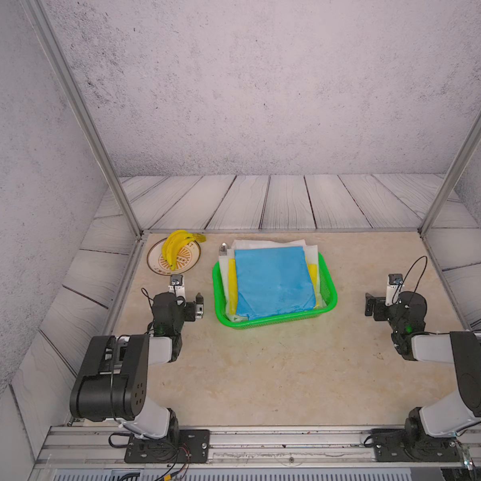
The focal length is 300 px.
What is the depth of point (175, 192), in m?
1.137
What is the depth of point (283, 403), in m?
0.818
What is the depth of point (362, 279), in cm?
108.4
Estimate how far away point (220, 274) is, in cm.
98.9
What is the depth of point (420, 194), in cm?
115.1
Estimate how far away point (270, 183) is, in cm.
110.3
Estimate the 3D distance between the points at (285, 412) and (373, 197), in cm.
81.2
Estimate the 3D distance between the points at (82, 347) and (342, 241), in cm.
96.5
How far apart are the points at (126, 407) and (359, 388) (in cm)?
63.1
